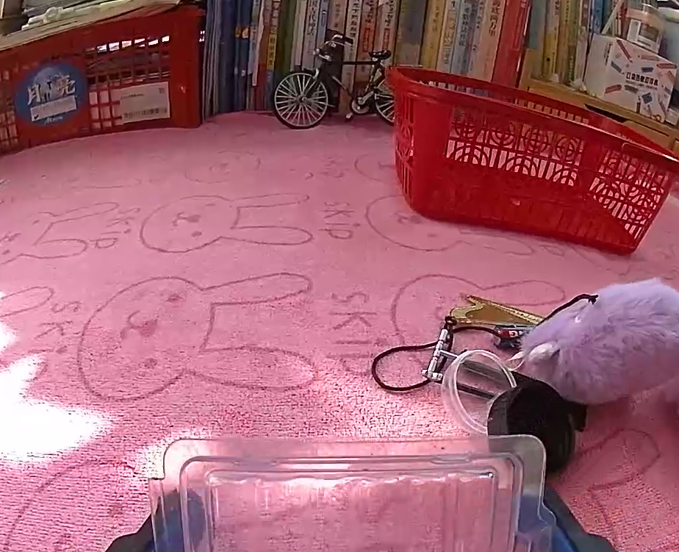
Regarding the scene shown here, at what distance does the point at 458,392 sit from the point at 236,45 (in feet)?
1.45

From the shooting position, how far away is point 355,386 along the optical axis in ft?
0.52

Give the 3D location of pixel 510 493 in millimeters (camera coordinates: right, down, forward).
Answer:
(38, 46, 85)

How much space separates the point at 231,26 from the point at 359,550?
0.49 meters

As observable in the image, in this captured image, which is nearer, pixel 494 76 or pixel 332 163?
pixel 332 163

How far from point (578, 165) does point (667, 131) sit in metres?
0.42

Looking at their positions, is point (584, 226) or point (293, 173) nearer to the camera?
point (584, 226)

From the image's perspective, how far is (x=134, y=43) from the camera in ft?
1.33

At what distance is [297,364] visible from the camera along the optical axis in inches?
6.55

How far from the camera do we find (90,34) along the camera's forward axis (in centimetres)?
38.9

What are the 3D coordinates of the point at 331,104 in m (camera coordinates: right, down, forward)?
(-0.010, -0.190, 0.472)

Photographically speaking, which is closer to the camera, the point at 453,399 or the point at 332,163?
the point at 453,399

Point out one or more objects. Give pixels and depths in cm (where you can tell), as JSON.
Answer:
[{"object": "purple plush", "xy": [620, 344], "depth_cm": 11.2}, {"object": "clear plastic blister tray", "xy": [348, 550]}, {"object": "red basket", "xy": [525, 182], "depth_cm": 26.0}, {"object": "black round lid", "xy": [532, 414], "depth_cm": 12.8}, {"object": "toy bicycle", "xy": [330, 90], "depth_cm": 46.9}, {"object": "keychain", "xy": [444, 359], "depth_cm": 17.2}]

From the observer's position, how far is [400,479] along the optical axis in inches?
3.28

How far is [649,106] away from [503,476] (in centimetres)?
62.1

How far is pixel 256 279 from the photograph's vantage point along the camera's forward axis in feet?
0.69

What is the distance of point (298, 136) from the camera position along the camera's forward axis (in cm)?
42.6

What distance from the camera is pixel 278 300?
198 mm
